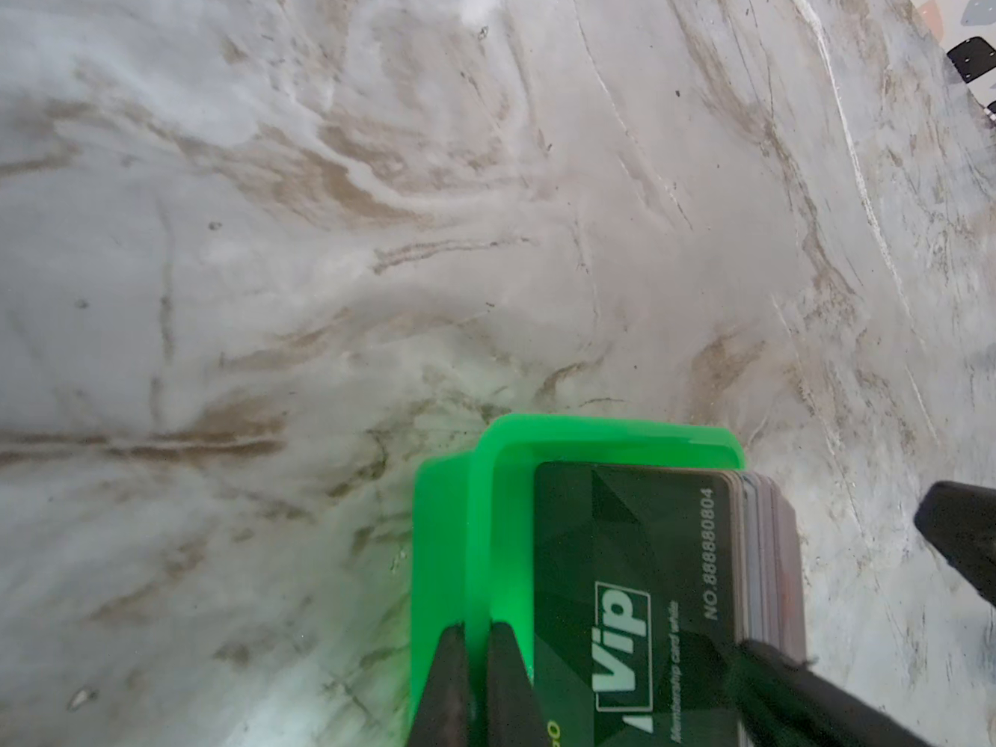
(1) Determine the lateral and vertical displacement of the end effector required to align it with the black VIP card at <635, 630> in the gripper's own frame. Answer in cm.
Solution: Shift 4.0 cm right and 2.0 cm down.
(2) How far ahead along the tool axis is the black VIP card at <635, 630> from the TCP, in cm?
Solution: The black VIP card at <635, 630>: 2.2 cm.
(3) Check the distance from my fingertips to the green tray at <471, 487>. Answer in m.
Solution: That's about 0.031 m.
